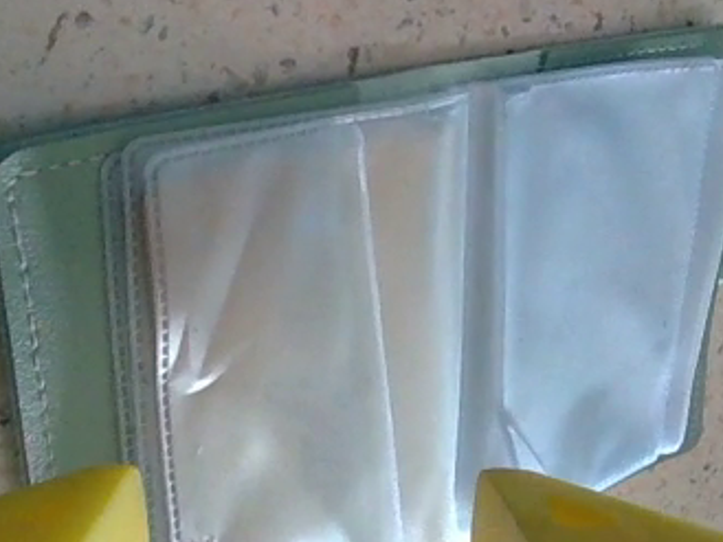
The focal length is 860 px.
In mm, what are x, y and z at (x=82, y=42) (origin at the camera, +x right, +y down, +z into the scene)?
(-37, -30, 109)

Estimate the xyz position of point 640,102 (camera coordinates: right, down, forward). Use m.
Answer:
(0.053, -0.032, 0.165)

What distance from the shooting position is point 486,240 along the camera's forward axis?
153 mm

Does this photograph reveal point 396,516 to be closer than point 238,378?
No

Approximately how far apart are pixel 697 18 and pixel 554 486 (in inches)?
5.32

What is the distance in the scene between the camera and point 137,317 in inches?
4.60

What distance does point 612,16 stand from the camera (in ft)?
0.554

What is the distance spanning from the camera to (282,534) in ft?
0.467

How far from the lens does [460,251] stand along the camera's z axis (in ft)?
0.489

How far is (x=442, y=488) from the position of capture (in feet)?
0.533

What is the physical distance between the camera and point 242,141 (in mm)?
116

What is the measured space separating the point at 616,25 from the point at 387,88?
61 millimetres

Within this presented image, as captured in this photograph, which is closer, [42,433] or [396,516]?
[42,433]

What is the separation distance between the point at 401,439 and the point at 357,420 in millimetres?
12

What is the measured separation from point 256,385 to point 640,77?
0.093 metres

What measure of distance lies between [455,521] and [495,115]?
3.04 inches

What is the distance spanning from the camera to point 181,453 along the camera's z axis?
12.7 cm

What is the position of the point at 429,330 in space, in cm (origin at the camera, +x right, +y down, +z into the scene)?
(1.1, 1.0, 14.9)

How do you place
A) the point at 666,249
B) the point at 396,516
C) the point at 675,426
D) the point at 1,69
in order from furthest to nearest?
1. the point at 675,426
2. the point at 666,249
3. the point at 396,516
4. the point at 1,69

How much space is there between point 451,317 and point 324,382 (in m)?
0.028

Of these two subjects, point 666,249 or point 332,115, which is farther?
point 666,249

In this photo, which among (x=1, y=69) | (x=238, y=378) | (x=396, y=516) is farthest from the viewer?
(x=396, y=516)

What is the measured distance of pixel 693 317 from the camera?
0.197m
